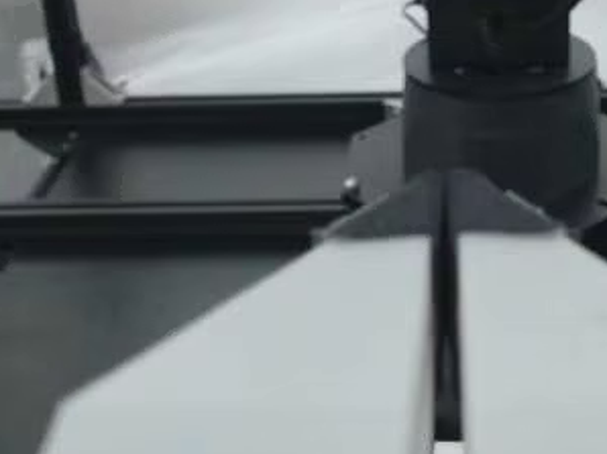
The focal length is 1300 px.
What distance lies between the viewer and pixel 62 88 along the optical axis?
3.342ft

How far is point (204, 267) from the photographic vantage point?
72.7 centimetres

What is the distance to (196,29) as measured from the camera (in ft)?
3.71

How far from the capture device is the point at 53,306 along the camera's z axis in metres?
0.70

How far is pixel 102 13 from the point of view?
109.5cm

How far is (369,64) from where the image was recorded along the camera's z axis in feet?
3.44

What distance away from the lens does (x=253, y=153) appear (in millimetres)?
882

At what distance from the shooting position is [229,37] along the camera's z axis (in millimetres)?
1122

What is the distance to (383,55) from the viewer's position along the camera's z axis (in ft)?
3.48

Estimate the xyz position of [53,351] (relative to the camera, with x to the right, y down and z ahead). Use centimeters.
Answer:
(-12.3, 6.2, 65.8)
